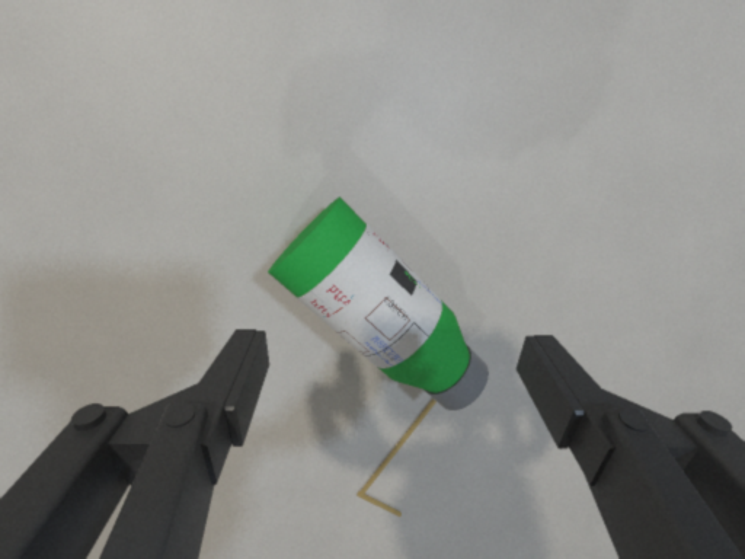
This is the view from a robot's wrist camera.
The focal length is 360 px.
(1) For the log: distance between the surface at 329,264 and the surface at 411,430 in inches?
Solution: 4.6 inches
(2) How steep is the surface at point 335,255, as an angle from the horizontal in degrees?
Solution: 10 deg
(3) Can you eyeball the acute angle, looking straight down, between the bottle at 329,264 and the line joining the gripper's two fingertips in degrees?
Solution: 43 deg
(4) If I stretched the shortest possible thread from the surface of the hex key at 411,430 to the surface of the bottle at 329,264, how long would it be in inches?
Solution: 0.3 inches
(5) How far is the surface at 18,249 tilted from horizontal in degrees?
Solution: 0 deg
